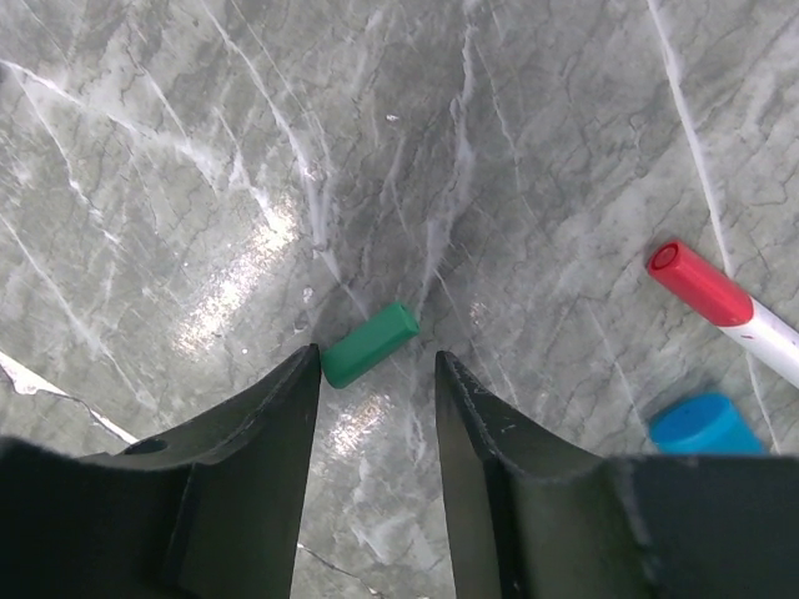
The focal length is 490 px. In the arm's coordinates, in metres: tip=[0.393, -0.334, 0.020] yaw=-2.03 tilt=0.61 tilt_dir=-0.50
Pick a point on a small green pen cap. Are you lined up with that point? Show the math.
Small green pen cap: at (378, 337)
Spot straight below the gripper: (378, 360)
Gap right in the image: about 0.000 m
Gap up in the image: about 0.008 m
Image right, in the arm's axes = (cos(yaw), sin(yaw)) = (cos(-2.03), sin(-2.03)) = (-0.443, -0.896)
Image up, in the arm's axes = (-sin(yaw), cos(yaw)) = (0.896, -0.443)
Move = gap right * image right + gap up * image up = 0.000 * (-0.443, -0.896) + 0.008 * (0.896, -0.443) = (0.007, -0.004) m
New position = tip + move = (0.393, -0.334) + (0.007, -0.004) = (0.400, -0.338) m
Length of the move = sqrt(0.007^2 + (-0.004)^2) = 0.008 m
Lined up (within 0.02 m)? 0.008 < 0.02, so yes
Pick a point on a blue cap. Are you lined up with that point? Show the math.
Blue cap: at (703, 424)
Spot straight below the gripper: (378, 360)
Gap right in the image: about 0.099 m
Gap up in the image: about -0.018 m
Image right, in the arm's axes = (cos(yaw), sin(yaw)) = (cos(-2.03), sin(-2.03)) = (-0.443, -0.896)
Image up, in the arm's axes = (-sin(yaw), cos(yaw)) = (0.896, -0.443)
Move = gap right * image right + gap up * image up = 0.099 * (-0.443, -0.896) + (-0.018) * (0.896, -0.443) = (-0.060, -0.081) m
New position = tip + move = (0.393, -0.334) + (-0.060, -0.081) = (0.333, -0.415) m
Length of the move = sqrt((-0.060)^2 + (-0.081)^2) = 0.101 m
Lined up (within 0.02 m)? 0.101 >= 0.02, so no
